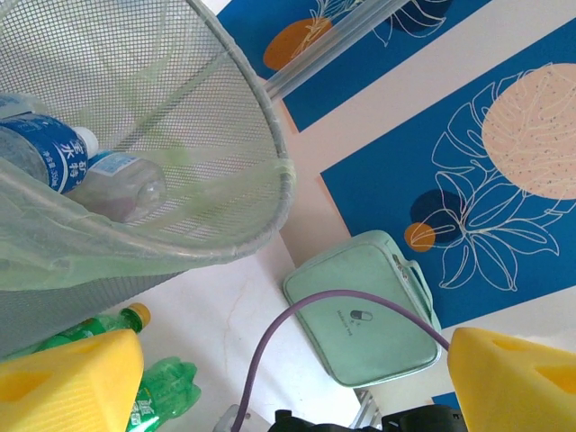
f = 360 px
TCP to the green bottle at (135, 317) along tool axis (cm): 22.7
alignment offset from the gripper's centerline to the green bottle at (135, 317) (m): 0.170 to the left; 0.194 down
